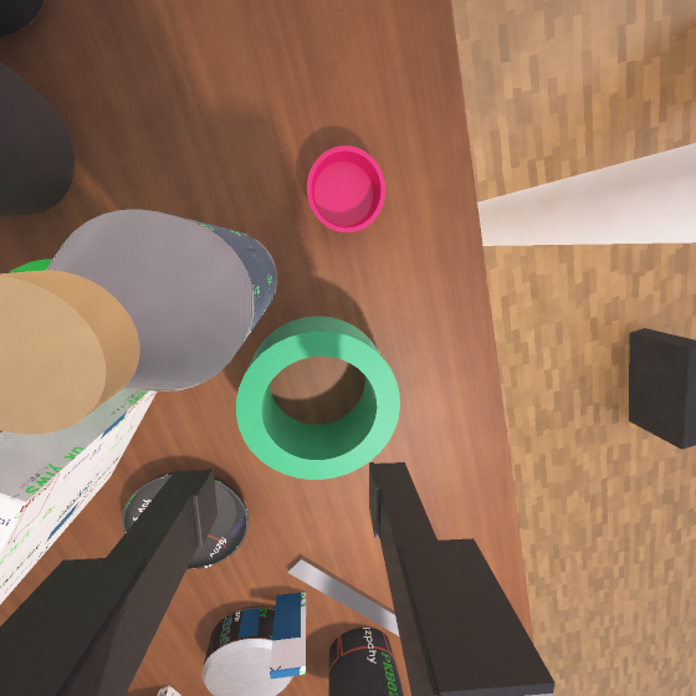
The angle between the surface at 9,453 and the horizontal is 90°.
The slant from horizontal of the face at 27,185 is 85°.
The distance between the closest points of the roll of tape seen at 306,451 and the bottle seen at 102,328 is 0.6 inches.
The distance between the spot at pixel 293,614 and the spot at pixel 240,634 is 1.9 inches.
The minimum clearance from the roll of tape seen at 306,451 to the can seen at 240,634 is 7.3 inches.
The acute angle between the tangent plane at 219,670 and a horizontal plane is 0°.
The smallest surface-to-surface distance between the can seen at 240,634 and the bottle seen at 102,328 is 11.1 inches.
